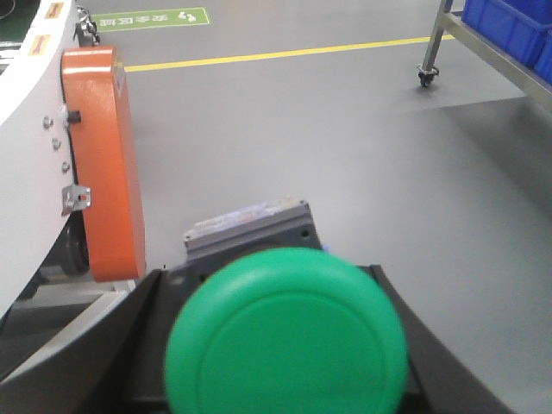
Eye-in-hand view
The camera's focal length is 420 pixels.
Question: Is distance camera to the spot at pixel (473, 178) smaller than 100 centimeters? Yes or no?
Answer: no

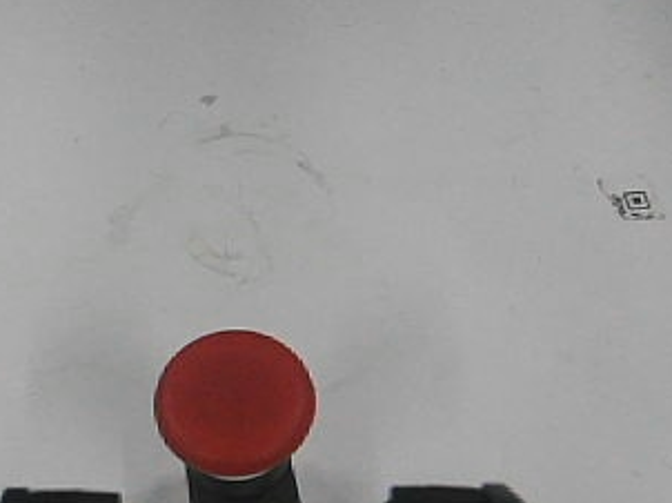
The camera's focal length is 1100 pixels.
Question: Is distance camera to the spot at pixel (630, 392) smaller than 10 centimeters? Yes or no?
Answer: no

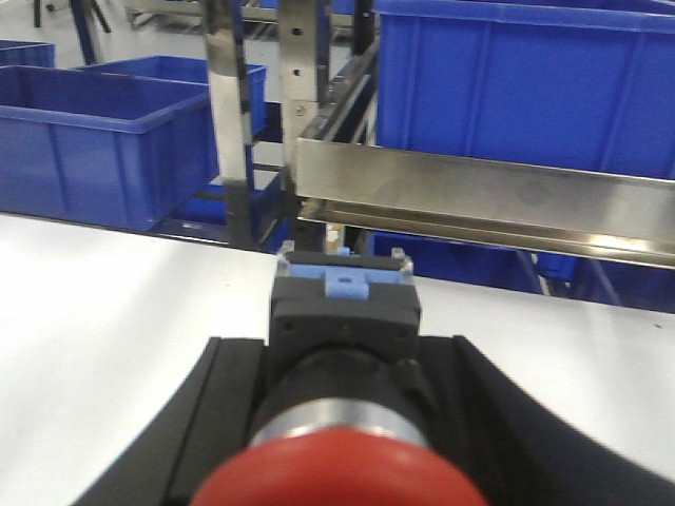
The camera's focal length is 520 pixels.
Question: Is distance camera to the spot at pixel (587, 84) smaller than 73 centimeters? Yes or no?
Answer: yes

